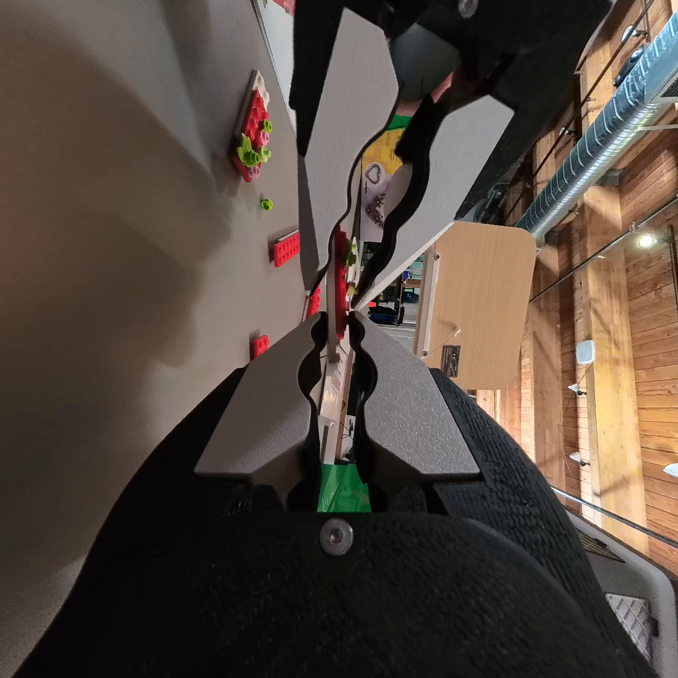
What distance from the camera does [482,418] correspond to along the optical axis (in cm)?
7.7

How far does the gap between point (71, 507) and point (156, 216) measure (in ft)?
0.337

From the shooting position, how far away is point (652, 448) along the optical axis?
2.711 metres

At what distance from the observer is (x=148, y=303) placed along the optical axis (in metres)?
0.109

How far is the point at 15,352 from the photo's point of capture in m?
0.072

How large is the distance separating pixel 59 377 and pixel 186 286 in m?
0.059

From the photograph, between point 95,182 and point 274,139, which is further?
point 274,139

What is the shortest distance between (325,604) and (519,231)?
69.9 cm

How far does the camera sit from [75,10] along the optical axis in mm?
77

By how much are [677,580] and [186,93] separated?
1.953 ft

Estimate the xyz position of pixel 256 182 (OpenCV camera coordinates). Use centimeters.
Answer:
(-5.2, -9.9, 17.9)

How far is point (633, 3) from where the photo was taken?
3370 millimetres

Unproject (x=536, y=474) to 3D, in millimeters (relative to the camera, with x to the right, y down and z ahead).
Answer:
(44, 30, 64)

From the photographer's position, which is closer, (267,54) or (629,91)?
(267,54)

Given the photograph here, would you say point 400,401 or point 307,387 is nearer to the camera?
point 400,401

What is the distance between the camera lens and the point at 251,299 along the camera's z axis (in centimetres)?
18.9

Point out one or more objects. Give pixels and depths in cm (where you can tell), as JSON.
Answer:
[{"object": "loose lime stud", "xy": [266, 203], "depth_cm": 18.7}, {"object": "red plate", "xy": [286, 249], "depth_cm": 21.9}, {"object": "table", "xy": [147, 220], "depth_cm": 10.5}, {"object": "small red brick", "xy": [260, 345]}]

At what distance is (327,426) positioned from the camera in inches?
20.31
